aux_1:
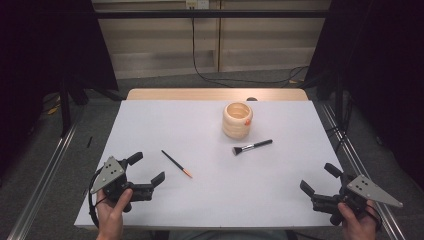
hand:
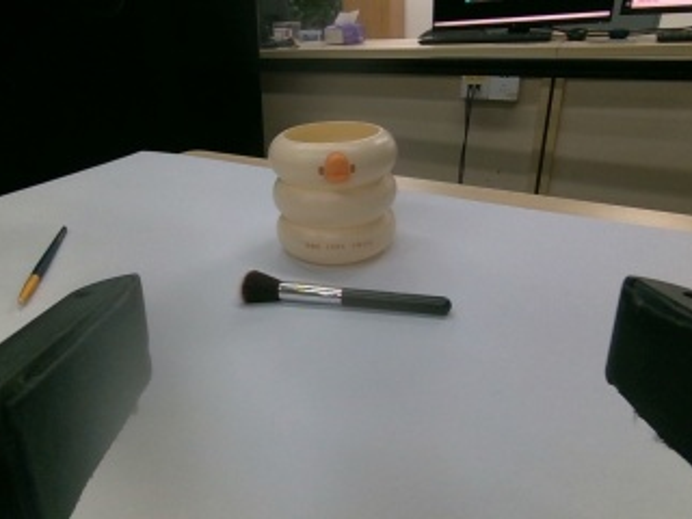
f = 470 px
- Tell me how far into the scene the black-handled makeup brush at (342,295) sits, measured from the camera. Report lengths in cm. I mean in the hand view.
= 32.8
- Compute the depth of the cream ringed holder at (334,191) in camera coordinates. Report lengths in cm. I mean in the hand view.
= 35.1
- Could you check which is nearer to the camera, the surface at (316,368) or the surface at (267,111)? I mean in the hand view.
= surface at (316,368)
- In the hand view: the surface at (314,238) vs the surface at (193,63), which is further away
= surface at (193,63)
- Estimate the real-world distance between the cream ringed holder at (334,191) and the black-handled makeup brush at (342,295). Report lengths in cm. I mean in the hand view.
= 7.9
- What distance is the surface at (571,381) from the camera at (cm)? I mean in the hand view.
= 25.9
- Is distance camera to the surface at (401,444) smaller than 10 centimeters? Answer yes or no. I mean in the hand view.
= No.
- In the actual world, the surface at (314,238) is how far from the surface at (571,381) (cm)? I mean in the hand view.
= 20.4
